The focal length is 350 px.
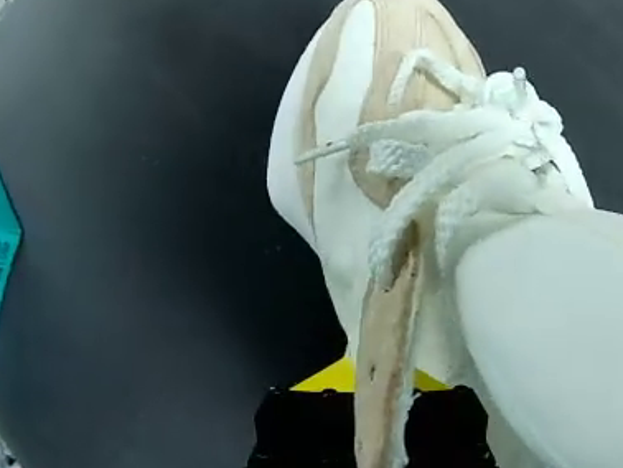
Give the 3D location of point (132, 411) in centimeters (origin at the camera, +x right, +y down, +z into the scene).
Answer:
(-15.8, 14.8, 24.1)

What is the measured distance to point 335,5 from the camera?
245 millimetres

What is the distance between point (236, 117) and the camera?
24.7 cm

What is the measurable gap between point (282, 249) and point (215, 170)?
0.255 feet

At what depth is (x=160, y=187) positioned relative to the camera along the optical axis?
25.3cm

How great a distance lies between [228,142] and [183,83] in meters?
0.077

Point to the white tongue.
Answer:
[607, 345]

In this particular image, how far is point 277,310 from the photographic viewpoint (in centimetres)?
22.8

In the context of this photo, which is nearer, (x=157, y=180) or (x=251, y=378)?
(x=251, y=378)

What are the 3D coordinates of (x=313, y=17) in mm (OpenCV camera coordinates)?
(-5, -177, 247)

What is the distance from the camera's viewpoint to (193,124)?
0.254 metres

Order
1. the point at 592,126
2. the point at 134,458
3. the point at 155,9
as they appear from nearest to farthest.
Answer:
the point at 592,126, the point at 134,458, the point at 155,9

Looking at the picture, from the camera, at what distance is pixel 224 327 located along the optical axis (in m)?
0.233

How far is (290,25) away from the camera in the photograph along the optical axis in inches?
9.83

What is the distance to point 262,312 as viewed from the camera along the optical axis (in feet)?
0.754

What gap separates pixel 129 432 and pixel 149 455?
2.6 cm

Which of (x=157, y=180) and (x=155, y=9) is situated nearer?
(x=157, y=180)

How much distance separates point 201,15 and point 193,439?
36.0cm
